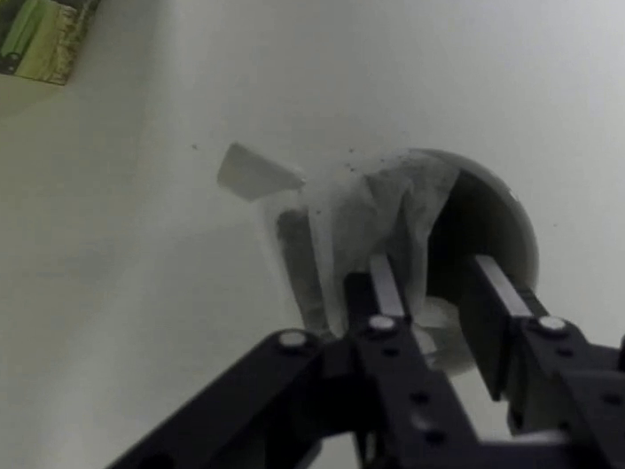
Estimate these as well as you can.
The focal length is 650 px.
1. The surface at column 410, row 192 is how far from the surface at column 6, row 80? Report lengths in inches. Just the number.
8.6
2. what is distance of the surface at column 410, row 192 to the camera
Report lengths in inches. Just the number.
7.0
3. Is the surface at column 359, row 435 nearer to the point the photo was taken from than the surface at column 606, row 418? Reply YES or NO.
NO.
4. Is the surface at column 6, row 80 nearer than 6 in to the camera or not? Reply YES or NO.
NO.
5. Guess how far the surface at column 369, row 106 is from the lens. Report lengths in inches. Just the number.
11.5
